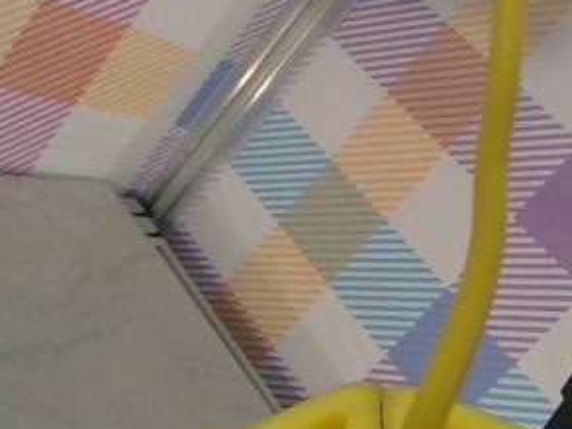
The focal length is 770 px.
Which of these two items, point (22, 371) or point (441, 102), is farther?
point (441, 102)

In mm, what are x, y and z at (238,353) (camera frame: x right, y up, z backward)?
(-42, -126, -730)

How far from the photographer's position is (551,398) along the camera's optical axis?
25.05 inches

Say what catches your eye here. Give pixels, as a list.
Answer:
- thin yellow cable (482, 175)

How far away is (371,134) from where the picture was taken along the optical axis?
74.3cm

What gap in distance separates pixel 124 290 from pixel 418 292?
258 millimetres

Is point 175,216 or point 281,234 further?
point 175,216

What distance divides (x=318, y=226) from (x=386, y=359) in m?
0.145

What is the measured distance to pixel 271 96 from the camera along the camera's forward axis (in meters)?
0.804

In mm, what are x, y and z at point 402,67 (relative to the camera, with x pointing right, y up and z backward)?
(112, 142, -727)

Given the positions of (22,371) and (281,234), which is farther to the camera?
(281,234)

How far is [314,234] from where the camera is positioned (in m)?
0.772

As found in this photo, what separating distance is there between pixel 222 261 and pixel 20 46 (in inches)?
12.37

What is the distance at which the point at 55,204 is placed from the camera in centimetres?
71.4

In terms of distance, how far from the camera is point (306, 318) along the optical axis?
0.772 meters

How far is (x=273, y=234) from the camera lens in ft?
2.622

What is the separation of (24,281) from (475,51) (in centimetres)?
42.6

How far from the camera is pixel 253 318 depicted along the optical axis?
806 millimetres
